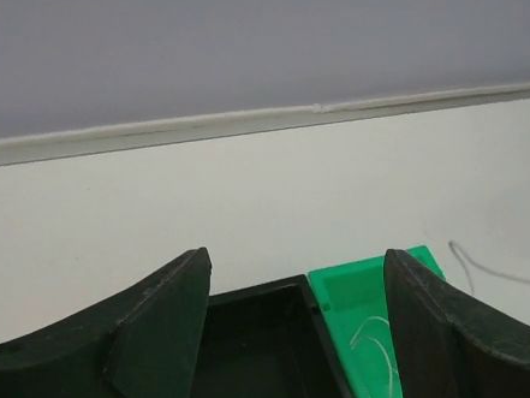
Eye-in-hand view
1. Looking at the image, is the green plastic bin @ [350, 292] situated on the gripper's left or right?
right
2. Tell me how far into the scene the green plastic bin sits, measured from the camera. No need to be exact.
43 centimeters
